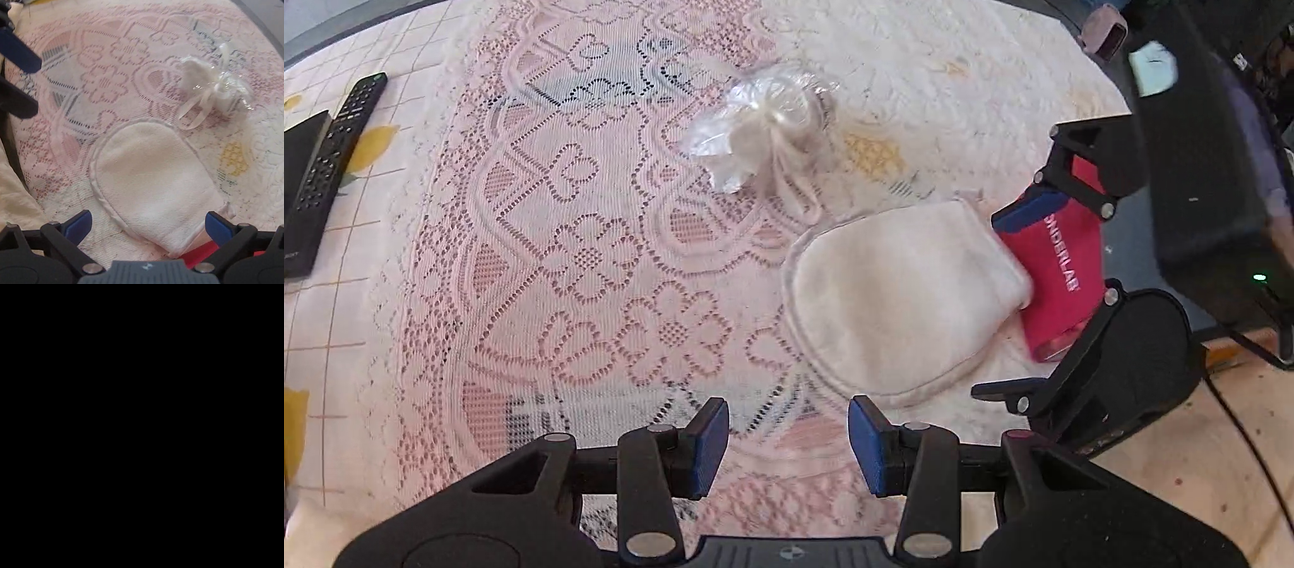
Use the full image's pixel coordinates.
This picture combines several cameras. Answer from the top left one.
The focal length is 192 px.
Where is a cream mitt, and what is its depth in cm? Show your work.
Position in the image: (152, 184)
Opposite edges: (112, 219), (199, 157)
Span in pixels = sqrt((199 - 112)^2 + (219 - 157)^2) = 107 px
Physical span ≈ 12.6 cm
Depth = focal length * physical span / span in pixels = 192 * 12.6 / 107 = 22.6 cm
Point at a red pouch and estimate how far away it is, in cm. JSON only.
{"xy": [199, 251], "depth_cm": 20.4}
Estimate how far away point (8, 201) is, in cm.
13.6
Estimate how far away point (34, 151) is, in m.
0.194
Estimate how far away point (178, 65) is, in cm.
25.5
